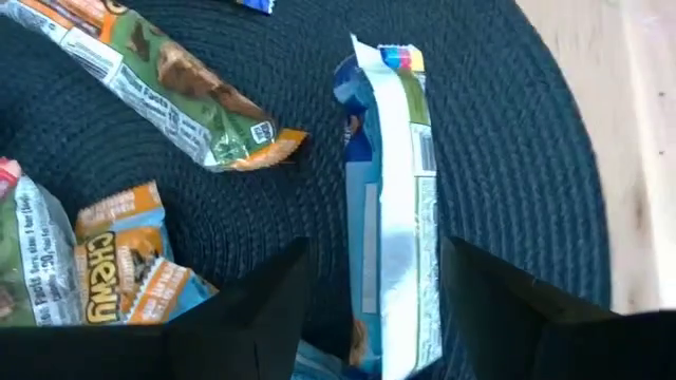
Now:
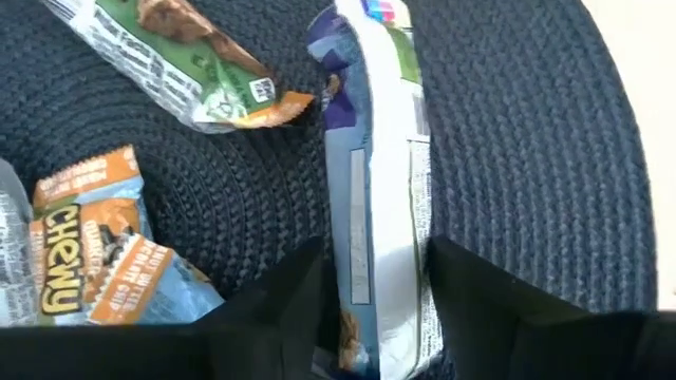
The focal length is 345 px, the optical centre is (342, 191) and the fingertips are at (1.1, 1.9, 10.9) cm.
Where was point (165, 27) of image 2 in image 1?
[179, 84]
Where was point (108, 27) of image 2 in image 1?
[133, 84]
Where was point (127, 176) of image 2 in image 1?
[151, 207]
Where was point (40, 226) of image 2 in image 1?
[83, 250]
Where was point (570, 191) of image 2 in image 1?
[535, 211]
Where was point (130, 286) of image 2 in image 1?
[157, 300]
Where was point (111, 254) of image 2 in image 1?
[141, 274]
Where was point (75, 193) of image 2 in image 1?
[110, 222]
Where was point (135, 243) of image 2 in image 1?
[160, 264]
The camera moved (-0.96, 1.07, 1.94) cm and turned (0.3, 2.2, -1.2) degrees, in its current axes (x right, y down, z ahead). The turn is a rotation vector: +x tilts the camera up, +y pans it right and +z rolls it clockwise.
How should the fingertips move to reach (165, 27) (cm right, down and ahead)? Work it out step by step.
Same point in image 1: (179, 84)
Lens distortion: small
Corrected for the turn = (179, 84) rotated by (-0.3, -2.2, 1.2) degrees = (165, 80)
Disparity in y = 80 - 27 = 53 px
Pixels from centre = 80 - 191 = -111 px
Depth = (focal length * move down - pixels from centre * move ahead) / disparity = (345 * 1.07 - (-111) * 1.94) / 53 = (369.15 - (-215.34)) / 53 = 584.49 / 53 = 11.0 cm
Right of the camera = (x - centre x) * depth / focal length = (165 - 342) * 11.0 / 345 = -5.6 cm
Down from the camera = (y - centre y) * depth / focal length = (27 - 191) * 11.0 / 345 = -5.2 cm
Offset = (right, down, depth) - fingertips = (-5.6, -5.2, 11.0) - (1.1, 1.9, 10.9) = (-6.7, -7.1, 0.1) cm
Between the fingers? no
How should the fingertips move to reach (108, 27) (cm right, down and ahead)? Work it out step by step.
Same point in image 1: (133, 84)
Lens distortion: small
Corrected for the turn = (133, 84) rotated by (-0.3, -2.2, 1.2) degrees = (117, 79)
Disparity in y = 79 - 27 = 52 px
Pixels from centre = 79 - 191 = -112 px
Depth = (focal length * move down - pixels from centre * move ahead) / disparity = (345 * 1.07 - (-112) * 1.94) / 52 = (369.15 - (-217.28)) / 52 = 586.43 / 52 = 11.3 cm
Right of the camera ~ -7.8 cm
Down from the camera ~ -5.5 cm
Offset = (right, down, depth) - fingertips = (-7.8, -5.5, 11.3) - (1.1, 1.9, 10.9) = (-8.9, -7.4, 0.4) cm
Between the fingers? no
